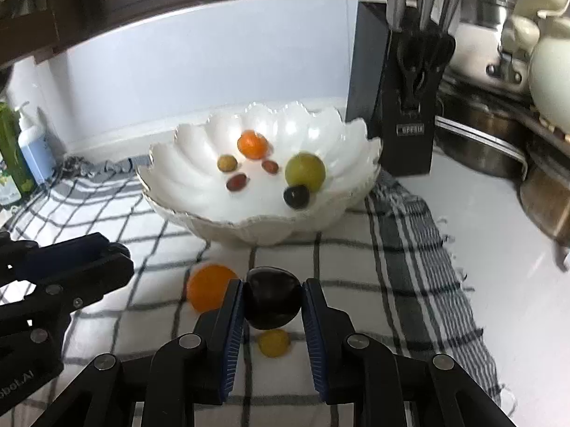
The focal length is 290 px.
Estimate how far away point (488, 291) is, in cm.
21.2
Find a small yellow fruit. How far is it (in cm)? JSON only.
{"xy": [273, 343], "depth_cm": 19.2}
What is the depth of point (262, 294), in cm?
11.6
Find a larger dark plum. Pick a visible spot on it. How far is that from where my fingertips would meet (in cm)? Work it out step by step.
Where the fingertips would meet: pixel (275, 288), depth ≈ 12.9 cm
Larger dark plum: pixel (271, 298), depth ≈ 11.6 cm
Forward = object depth − fingertip depth = 11.6 − 12.9 = -1.3 cm
Right of the fingertips ≈ -0.2 cm
Down from the fingertips ≈ 0.0 cm
Straight-line distance = √(forward² + right² + down²) = √((-1.3)² + (-0.2)² + 0.0²) = 1.3 cm
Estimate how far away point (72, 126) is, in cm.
46.6
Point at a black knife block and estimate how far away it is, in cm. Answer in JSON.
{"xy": [390, 93], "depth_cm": 31.3}
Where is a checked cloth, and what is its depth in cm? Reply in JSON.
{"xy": [399, 261], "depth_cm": 25.7}
